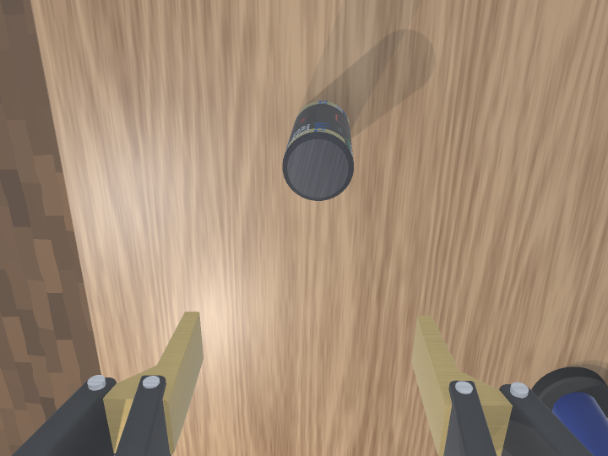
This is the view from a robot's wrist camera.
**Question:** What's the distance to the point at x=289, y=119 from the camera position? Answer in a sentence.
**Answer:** From the lens, the point at x=289, y=119 is about 19.5 inches away.

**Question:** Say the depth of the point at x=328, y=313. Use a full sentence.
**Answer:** The distance from the camera to the point at x=328, y=313 comes out to 23.0 inches.

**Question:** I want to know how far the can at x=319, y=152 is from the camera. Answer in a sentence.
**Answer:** From the viewpoint of this photo, the can at x=319, y=152 is 14.5 inches away.

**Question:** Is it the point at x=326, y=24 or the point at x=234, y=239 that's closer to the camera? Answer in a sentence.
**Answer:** Comparing how far the point at x=326, y=24 and the point at x=234, y=239 are from the camera, the nearer is the point at x=326, y=24.

